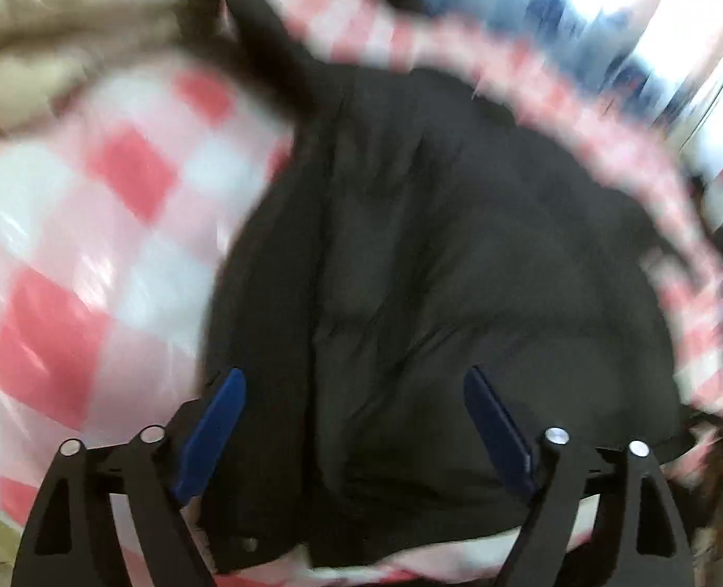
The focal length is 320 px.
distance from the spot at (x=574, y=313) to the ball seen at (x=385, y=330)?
Not in this picture
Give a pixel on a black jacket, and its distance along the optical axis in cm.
(x=434, y=283), 20.6 cm
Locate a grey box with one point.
Not found
